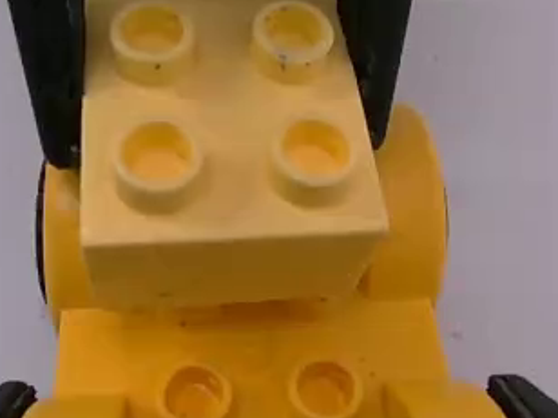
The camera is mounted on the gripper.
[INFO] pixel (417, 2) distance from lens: 17 cm
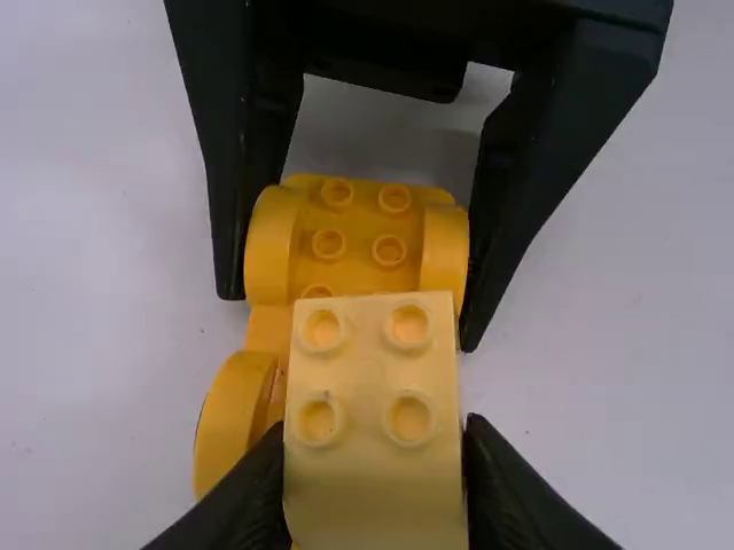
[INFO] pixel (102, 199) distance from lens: 15 cm
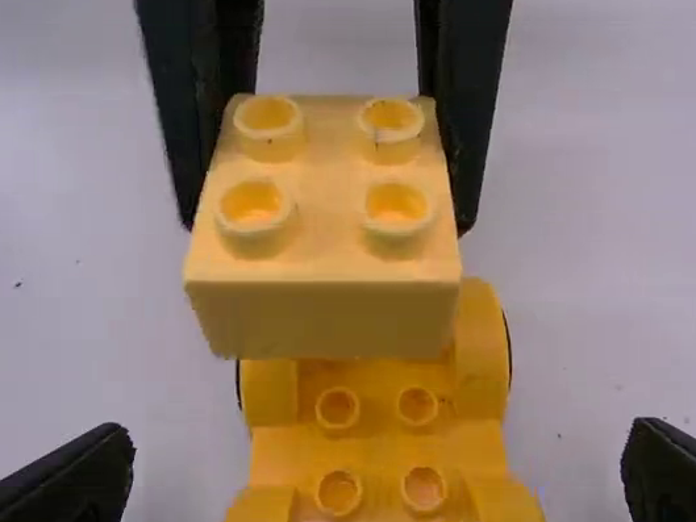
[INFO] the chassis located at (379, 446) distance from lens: 10 cm
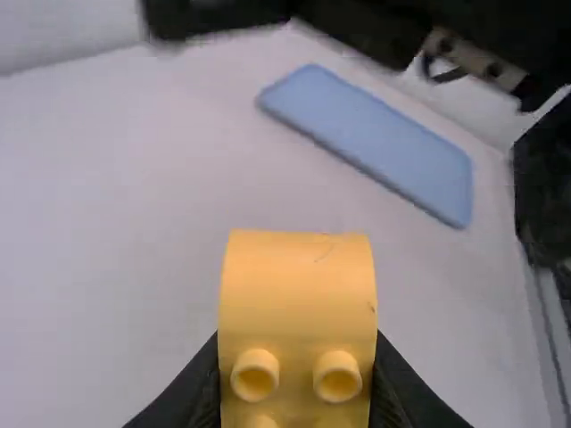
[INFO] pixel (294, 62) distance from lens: 76 cm
